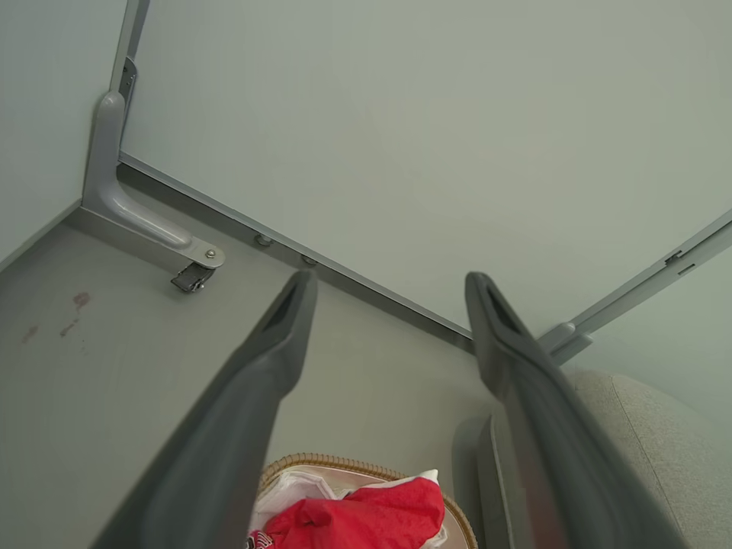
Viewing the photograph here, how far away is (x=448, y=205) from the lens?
647 millimetres

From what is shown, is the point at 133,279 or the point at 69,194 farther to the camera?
the point at 133,279

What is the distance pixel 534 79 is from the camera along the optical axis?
1.649ft

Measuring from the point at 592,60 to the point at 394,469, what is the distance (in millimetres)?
685

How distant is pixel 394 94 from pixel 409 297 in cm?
41.8

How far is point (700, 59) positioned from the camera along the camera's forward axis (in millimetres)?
464

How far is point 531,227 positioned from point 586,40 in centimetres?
30.6

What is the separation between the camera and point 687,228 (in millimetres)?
650

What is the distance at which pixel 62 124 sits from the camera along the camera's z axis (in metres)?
0.39

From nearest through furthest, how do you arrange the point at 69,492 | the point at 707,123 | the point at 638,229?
the point at 69,492 → the point at 707,123 → the point at 638,229

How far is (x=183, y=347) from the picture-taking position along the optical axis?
1.835ft

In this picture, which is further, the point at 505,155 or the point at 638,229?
the point at 638,229

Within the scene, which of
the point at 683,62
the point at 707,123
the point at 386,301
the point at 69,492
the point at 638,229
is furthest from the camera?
the point at 386,301

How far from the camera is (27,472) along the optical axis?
38.5cm

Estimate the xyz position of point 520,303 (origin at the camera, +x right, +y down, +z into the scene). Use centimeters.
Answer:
(33.6, 6.2, 79.3)

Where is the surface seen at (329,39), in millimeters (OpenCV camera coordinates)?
(-49, -317, 487)

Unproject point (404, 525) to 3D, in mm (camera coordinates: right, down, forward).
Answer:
(40, 259, 384)

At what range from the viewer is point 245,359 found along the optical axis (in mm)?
77

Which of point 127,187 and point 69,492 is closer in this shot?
point 69,492

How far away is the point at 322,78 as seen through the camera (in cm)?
52.0

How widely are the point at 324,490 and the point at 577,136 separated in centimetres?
60.9

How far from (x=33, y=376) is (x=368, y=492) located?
1.359 ft

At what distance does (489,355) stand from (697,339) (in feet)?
3.54
